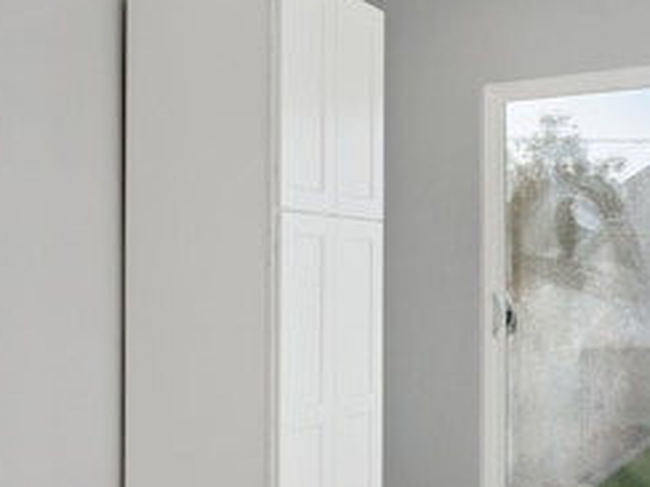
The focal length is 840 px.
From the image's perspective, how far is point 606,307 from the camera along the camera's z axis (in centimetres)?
359

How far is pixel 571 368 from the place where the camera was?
368 cm

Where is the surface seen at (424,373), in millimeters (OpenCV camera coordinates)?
(486, 630, 4001)

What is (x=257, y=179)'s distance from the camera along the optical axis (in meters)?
2.76

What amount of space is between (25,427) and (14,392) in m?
0.12

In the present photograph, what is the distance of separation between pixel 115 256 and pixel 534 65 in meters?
2.00

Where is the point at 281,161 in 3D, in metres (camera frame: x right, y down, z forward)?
(-0.13, -0.26, 2.73)

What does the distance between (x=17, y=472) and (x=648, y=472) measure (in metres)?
2.46

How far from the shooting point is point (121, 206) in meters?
3.07

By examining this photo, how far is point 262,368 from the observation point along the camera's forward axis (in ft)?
8.95

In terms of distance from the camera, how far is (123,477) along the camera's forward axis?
3.03 metres

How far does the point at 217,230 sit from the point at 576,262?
5.60 ft

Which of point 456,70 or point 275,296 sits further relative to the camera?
point 456,70

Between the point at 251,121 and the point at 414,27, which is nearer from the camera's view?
the point at 251,121

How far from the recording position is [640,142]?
3534mm

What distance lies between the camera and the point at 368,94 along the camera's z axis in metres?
3.21

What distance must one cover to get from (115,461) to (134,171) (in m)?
1.03

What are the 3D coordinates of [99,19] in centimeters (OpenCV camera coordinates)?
(-77, -77, 301)

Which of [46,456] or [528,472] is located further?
[528,472]

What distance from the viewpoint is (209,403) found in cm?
284

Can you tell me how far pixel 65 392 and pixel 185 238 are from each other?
64cm
